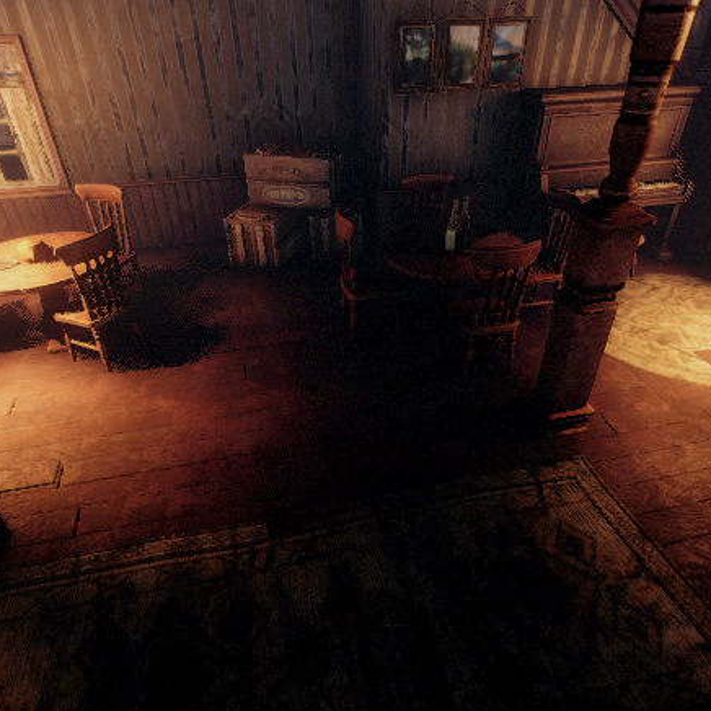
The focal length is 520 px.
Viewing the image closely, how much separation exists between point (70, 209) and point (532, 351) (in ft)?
20.0

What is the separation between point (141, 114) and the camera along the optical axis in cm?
677

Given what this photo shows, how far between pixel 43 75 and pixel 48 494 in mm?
5204

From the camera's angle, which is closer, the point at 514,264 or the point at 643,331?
the point at 514,264

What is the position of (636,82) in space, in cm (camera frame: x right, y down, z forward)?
(147, -141, 288)

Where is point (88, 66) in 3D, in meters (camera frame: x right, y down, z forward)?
(-3.09, -3.31, 6.41)

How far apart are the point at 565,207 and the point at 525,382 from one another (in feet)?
5.94

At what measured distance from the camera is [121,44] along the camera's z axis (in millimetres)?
6384

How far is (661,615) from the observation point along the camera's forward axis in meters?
2.69

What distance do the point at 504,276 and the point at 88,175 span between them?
5.64 m

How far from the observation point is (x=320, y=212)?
6.75 m

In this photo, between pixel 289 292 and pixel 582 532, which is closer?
pixel 582 532

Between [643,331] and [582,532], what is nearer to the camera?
[582,532]

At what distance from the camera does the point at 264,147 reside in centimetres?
684

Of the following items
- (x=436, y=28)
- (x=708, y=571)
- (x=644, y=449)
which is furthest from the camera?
(x=436, y=28)

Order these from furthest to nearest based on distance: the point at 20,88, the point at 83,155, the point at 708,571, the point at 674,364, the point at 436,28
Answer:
the point at 83,155, the point at 20,88, the point at 436,28, the point at 674,364, the point at 708,571

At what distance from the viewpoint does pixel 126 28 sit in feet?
20.7

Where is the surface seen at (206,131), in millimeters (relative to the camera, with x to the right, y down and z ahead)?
(-1921, -2838, 7028)

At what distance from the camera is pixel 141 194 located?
718 centimetres

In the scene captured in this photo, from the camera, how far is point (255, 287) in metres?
6.35

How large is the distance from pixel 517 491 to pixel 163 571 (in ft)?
7.62

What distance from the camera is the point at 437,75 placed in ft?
20.1

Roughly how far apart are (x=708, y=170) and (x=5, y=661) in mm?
8485
